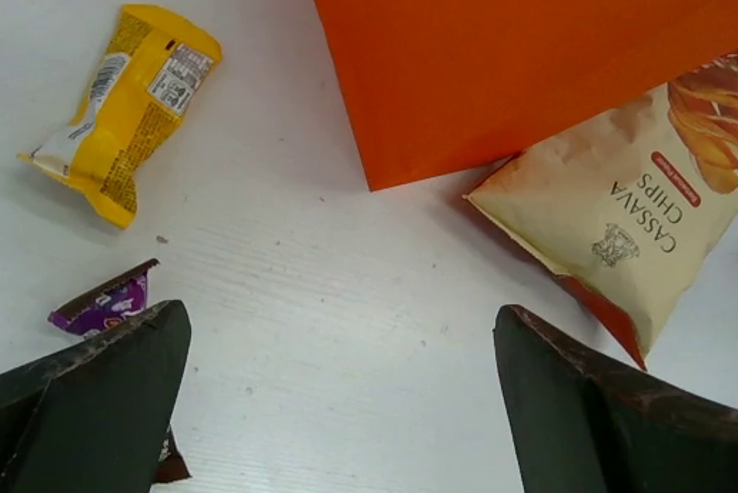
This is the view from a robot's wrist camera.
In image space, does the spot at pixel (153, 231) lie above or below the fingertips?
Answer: Above
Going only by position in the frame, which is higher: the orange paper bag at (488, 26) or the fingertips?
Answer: The orange paper bag at (488, 26)
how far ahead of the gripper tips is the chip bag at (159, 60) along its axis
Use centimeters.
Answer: 21.3 centimeters
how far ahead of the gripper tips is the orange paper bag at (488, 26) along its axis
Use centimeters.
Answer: 14.7 centimeters
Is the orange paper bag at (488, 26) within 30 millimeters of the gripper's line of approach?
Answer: Nope
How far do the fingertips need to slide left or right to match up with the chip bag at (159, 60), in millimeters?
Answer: Left 114 millimeters
